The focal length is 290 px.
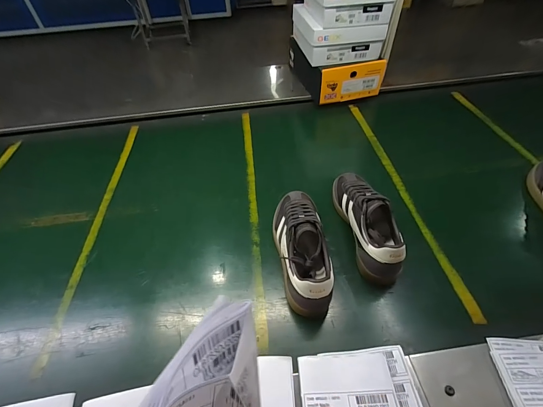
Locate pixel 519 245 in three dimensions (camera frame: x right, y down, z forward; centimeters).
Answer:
(50.6, 8.5, 59.6)

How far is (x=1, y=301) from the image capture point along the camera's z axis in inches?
20.42

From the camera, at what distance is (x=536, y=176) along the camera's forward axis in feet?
2.127

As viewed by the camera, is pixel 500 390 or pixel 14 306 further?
pixel 14 306

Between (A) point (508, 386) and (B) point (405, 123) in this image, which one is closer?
(A) point (508, 386)

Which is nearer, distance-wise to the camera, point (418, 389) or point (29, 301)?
point (418, 389)

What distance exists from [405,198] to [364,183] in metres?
0.115

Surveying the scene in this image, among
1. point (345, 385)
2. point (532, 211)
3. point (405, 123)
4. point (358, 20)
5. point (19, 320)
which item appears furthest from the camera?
point (405, 123)

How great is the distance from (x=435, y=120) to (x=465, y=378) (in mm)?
893

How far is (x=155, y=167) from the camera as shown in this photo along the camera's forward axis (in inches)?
29.36

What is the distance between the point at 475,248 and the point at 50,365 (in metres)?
0.866

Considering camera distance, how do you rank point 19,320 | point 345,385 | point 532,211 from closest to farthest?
point 345,385, point 19,320, point 532,211

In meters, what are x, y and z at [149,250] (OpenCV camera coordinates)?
(-0.246, 0.094, 0.576)

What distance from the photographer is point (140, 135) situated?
86.5 cm

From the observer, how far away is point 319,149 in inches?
37.70

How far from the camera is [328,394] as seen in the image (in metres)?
0.368

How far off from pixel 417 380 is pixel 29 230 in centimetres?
78.3

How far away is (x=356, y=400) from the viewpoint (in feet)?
1.198

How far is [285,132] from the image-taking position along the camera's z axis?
3.081 feet

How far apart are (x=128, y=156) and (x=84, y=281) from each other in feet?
1.268

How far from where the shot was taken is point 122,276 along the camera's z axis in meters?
0.546

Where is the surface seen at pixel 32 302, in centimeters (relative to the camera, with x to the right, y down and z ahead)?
(-44.2, 18.3, 52.5)

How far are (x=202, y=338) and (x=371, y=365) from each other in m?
0.307
